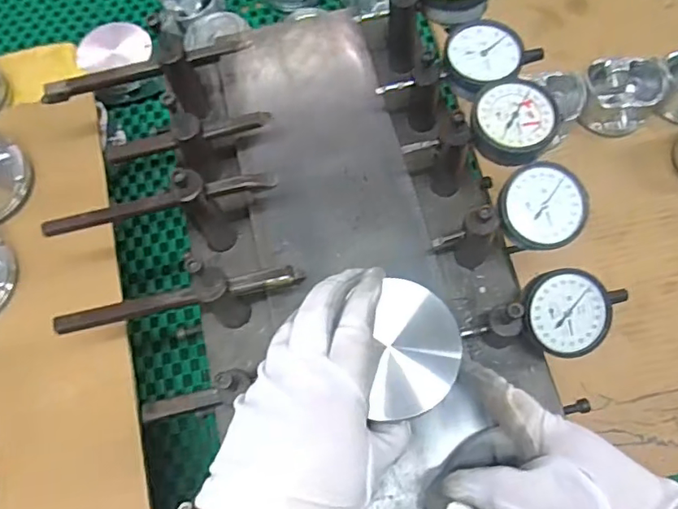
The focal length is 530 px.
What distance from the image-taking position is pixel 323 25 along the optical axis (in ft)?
1.516

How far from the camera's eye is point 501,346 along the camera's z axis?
34.8 centimetres

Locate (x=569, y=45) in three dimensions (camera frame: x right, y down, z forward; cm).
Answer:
(27.8, -25.0, 63.9)

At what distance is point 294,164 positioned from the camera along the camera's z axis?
412 millimetres

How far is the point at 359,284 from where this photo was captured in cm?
30.0

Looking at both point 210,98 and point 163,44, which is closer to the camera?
point 210,98

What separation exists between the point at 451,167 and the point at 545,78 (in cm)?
26.4

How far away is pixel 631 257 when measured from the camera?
1.693 feet

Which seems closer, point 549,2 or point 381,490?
point 381,490

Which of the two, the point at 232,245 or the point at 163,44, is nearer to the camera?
the point at 232,245

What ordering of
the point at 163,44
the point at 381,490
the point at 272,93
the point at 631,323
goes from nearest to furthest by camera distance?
the point at 381,490
the point at 272,93
the point at 631,323
the point at 163,44

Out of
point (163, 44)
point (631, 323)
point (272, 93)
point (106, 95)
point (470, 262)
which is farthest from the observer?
point (163, 44)

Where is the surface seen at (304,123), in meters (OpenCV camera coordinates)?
(-0.026, -0.103, 0.426)

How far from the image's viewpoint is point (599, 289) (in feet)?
1.054

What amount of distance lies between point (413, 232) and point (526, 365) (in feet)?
0.387

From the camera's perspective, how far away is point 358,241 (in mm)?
379

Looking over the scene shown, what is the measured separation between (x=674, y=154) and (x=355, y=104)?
365 mm

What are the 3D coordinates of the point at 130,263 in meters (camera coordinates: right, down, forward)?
(-0.212, 0.009, 0.558)

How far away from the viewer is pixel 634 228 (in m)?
0.527

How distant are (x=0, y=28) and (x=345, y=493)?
727mm

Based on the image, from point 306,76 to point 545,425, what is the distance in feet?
1.050

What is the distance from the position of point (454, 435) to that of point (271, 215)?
0.653 feet

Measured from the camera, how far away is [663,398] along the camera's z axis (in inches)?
17.98
